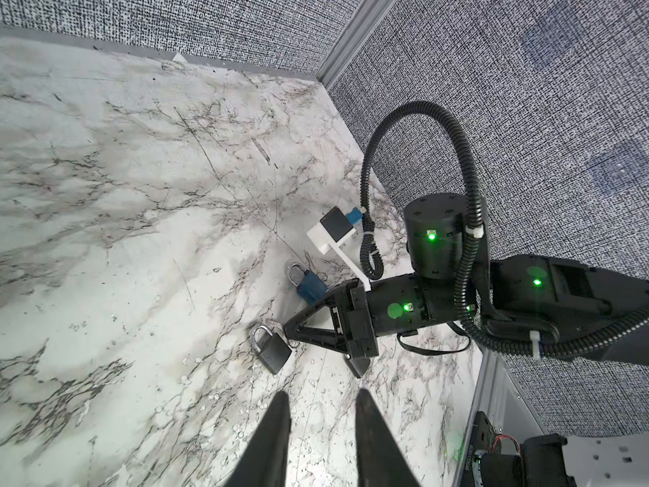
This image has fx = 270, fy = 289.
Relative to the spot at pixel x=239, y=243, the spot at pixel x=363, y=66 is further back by 31.6 cm.
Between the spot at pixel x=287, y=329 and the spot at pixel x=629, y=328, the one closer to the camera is the spot at pixel x=629, y=328.
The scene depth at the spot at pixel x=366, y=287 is 28.7 cm.
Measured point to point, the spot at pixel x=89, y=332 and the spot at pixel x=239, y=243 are 16.3 cm apart.
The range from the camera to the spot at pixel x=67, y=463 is 18.0 cm.
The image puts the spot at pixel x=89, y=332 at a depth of 21.5 cm.
